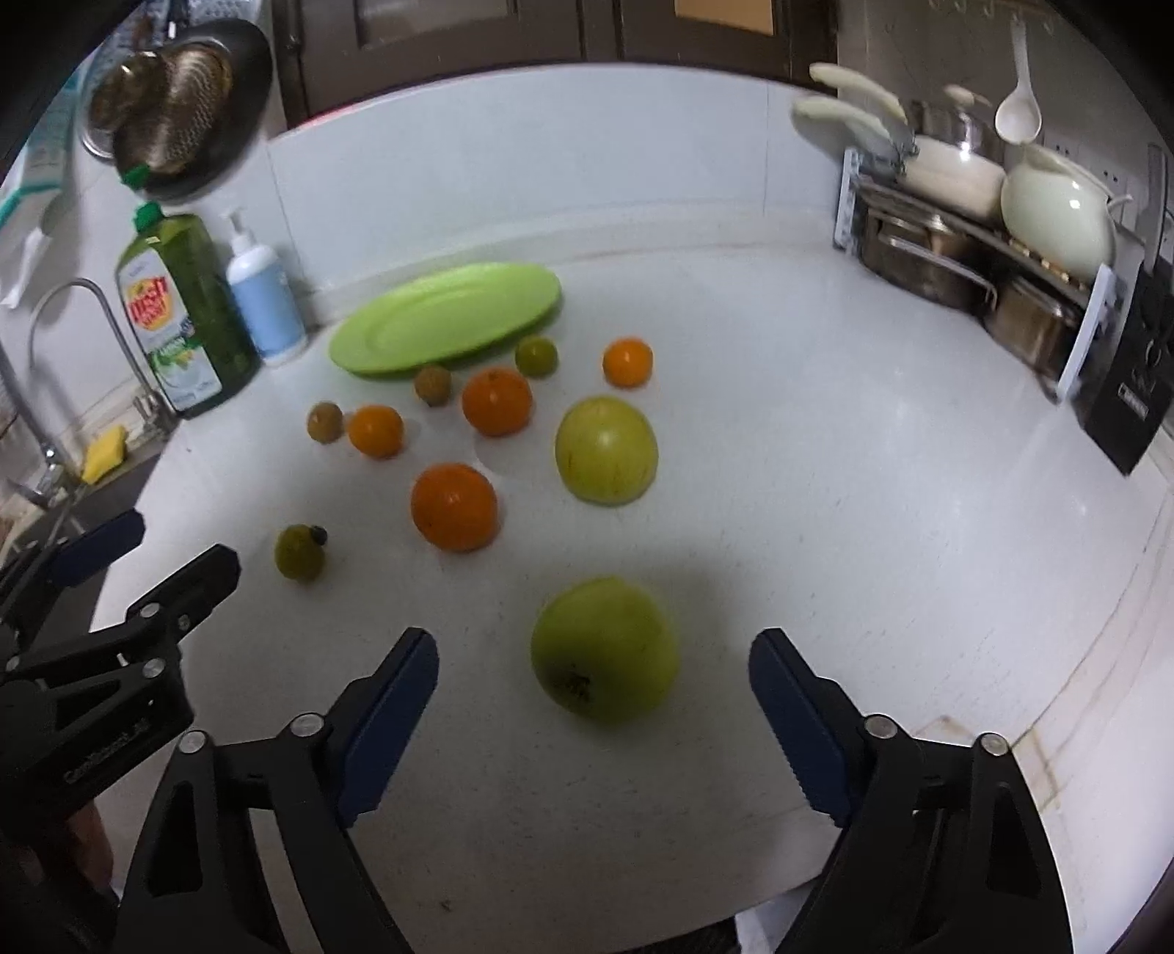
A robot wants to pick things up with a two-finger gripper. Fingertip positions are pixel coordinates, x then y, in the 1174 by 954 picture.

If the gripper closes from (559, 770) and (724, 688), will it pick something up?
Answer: No

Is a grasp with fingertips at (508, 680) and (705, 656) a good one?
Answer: Yes

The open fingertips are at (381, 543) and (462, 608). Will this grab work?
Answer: No

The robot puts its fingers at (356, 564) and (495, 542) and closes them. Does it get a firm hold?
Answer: No

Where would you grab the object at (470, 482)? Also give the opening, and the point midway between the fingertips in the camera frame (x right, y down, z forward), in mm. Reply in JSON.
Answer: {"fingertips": [[394, 536], [535, 513]], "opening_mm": 71, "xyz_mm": [-62, 10, 208]}

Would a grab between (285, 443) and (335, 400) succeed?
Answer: No

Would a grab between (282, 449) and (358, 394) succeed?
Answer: No

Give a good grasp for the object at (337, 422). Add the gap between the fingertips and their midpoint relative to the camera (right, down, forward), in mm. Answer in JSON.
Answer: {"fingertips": [[302, 454], [356, 409]], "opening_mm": 53, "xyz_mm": [-185, -51, 277]}

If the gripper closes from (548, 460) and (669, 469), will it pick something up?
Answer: Yes

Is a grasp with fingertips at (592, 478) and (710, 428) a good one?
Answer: No

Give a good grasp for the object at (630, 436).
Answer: [[544, 467], [669, 462]]

